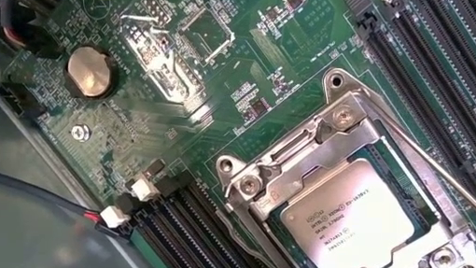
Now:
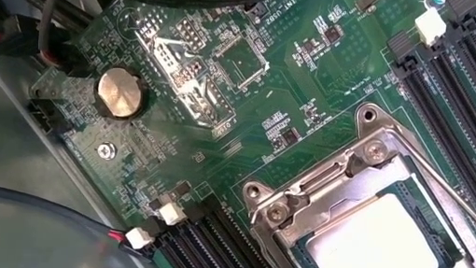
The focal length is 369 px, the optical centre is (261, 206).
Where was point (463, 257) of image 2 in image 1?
[438, 220]
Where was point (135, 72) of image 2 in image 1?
[104, 50]
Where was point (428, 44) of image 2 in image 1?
[387, 0]
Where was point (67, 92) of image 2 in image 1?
[39, 76]
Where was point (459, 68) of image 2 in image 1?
[423, 27]
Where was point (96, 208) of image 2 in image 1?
[73, 191]
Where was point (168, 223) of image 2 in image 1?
[141, 199]
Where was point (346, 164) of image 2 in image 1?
[315, 131]
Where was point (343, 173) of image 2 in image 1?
[313, 140]
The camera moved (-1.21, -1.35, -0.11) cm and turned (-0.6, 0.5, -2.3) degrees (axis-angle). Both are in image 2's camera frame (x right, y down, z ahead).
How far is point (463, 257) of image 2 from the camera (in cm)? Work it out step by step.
Same point in image 1: (438, 220)
Lens distortion: small
With the camera's turn undone = (438, 220) rotated by (0.6, -0.5, 2.3) degrees = (433, 223)
Shift in y = 223 - 257 = -34 px
Pixels from centre = 223 - 206 = 17 px
Depth = (focal length * move down - pixels from centre * move ahead) / shift = (369 * (-1.35) - 17 * (-0.11)) / (-34) = (-498.15 - (-1.87)) / (-34) = -496.28 / (-34) = 14.6 cm
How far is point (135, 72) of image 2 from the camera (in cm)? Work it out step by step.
Same point in image 1: (104, 50)
Lens distortion: small
With the camera's turn undone = (104, 50) rotated by (0.6, -0.5, 2.3) degrees = (106, 39)
Shift in y = 39 - 72 = -33 px
Pixels from centre = 39 - 206 = -167 px
Depth = (focal length * move down - pixels from centre * move ahead) / shift = (369 * (-1.35) - (-167) * (-0.11)) / (-33) = (-498.15 - 18.37) / (-33) = -516.52 / (-33) = 15.7 cm
